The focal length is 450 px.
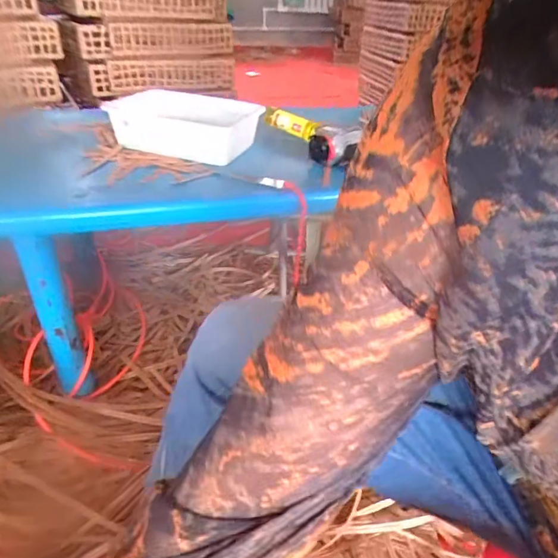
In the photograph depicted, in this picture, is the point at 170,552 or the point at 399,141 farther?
the point at 170,552

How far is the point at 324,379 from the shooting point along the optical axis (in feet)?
0.69

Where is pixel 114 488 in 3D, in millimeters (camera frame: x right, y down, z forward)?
(-290, 369, 801)

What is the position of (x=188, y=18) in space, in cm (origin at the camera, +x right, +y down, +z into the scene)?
(-43.4, -125.4, 218.7)

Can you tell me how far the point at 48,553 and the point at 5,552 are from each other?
7.0 centimetres

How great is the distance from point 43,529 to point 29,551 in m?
0.03

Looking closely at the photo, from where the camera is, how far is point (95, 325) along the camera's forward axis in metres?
1.15

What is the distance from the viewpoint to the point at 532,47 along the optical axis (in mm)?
150

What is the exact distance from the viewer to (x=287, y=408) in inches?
8.57

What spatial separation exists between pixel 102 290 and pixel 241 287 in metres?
0.39

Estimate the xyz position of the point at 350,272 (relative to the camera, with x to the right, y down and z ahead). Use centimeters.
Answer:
(3.2, -0.3, 20.3)

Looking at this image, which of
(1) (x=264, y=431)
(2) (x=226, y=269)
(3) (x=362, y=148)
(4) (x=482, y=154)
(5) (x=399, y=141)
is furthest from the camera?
(2) (x=226, y=269)

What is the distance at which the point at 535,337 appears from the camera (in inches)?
7.08

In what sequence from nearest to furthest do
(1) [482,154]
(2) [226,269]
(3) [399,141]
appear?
(1) [482,154], (3) [399,141], (2) [226,269]

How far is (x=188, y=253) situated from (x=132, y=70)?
1.09 metres

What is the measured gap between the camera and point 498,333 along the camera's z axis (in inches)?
7.38

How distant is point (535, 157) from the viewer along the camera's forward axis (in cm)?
15.0

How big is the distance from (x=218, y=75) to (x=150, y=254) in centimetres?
111.0

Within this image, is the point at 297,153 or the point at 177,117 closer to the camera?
the point at 177,117

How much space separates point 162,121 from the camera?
0.84 meters

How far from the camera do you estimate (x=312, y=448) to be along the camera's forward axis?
0.22 metres

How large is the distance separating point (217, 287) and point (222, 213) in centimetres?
67.9
